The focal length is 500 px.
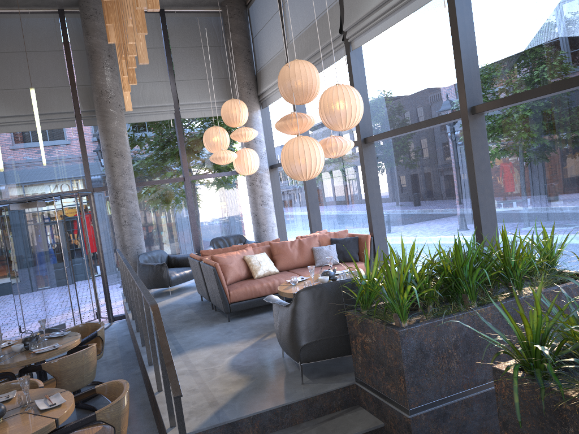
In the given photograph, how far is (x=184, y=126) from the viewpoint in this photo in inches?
403

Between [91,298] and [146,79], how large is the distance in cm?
442

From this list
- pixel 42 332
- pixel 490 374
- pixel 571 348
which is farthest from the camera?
pixel 42 332

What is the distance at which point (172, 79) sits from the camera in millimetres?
9945

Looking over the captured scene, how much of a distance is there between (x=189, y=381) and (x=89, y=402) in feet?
6.68

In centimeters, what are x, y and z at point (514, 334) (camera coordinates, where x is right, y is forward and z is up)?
(153, 341, -80)

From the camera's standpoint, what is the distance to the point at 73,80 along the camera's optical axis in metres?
9.29

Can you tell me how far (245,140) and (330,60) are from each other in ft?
6.51

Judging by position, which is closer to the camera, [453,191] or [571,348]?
[571,348]

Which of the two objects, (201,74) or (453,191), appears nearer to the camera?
(453,191)

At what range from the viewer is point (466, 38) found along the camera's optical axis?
4.79m

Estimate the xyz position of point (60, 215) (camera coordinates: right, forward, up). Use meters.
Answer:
(-3.89, 8.51, 0.02)

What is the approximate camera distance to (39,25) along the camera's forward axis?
29.9 ft

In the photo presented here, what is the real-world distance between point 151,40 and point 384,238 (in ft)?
20.4

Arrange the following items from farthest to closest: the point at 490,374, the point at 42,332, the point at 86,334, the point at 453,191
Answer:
1. the point at 42,332
2. the point at 86,334
3. the point at 453,191
4. the point at 490,374

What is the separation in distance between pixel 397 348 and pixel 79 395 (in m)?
2.47

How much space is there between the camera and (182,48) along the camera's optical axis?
10.0 meters

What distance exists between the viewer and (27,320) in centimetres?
884

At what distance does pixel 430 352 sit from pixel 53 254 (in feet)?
24.7

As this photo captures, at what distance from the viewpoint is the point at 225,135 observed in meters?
8.71

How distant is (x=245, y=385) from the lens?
398 centimetres

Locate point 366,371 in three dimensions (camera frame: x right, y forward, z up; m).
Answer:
(0.55, 3.57, -1.10)
